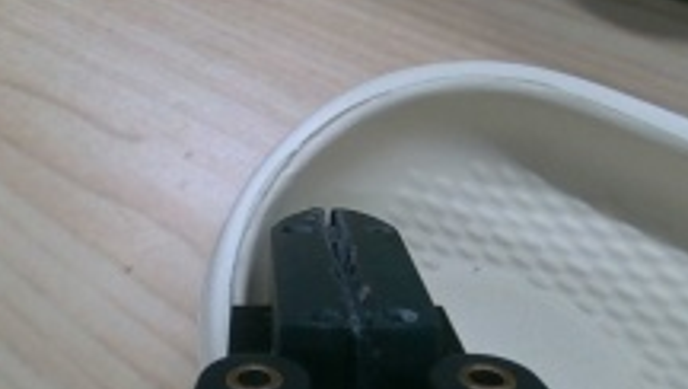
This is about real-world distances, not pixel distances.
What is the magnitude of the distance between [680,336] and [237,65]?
11.2 cm

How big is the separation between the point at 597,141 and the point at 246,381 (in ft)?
0.277

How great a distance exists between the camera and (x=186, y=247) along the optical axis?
0.508ft

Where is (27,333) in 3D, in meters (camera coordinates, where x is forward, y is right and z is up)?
(0.151, -0.073, -0.032)

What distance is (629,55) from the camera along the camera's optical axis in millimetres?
163

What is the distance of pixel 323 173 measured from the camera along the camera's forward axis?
5.77 inches

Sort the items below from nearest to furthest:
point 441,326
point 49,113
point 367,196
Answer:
point 441,326 < point 367,196 < point 49,113

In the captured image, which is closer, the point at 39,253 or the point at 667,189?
the point at 667,189

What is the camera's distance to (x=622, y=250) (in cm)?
13.2

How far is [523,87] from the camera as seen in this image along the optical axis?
13.2 cm

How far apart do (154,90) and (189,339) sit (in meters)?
0.064

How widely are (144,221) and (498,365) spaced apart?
104 mm

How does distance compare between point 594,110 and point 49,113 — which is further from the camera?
point 49,113

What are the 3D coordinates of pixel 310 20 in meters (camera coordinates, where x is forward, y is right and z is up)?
(0.175, -0.009, 0.043)

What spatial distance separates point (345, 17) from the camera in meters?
0.174

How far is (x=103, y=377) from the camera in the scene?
14.5 cm

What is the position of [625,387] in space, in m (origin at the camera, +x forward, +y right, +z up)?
(0.120, 0.047, -0.033)

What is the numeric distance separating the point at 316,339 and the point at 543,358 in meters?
0.062

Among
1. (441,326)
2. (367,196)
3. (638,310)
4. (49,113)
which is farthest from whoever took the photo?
(49,113)

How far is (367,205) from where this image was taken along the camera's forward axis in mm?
149

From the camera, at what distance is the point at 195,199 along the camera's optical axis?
0.159m

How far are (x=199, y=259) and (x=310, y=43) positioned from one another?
6.0 centimetres

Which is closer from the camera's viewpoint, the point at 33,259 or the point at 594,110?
the point at 594,110
